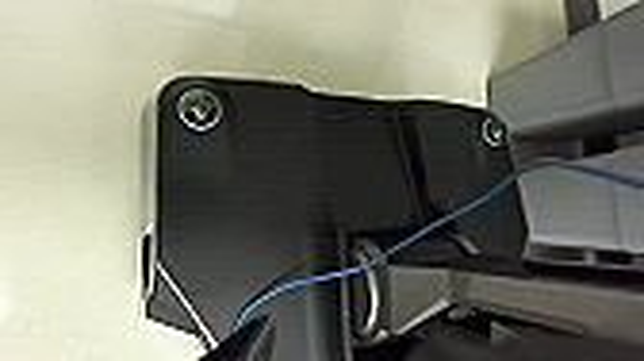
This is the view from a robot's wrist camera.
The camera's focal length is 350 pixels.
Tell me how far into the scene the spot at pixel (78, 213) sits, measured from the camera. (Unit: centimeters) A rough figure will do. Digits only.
63
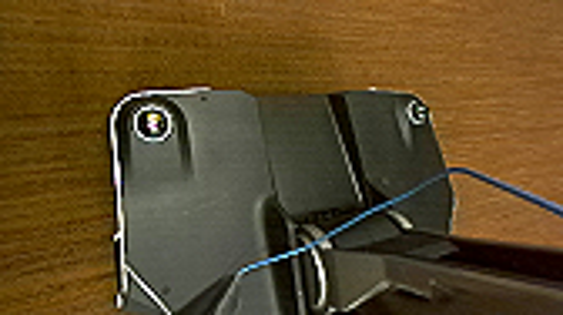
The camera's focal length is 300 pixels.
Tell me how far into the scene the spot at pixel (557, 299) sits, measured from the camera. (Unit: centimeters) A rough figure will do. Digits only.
20
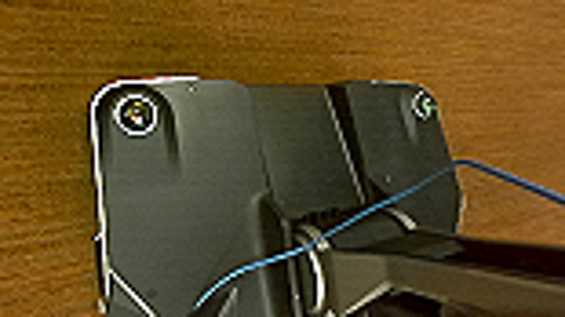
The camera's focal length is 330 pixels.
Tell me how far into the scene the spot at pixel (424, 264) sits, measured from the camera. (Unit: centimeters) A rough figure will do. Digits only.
31
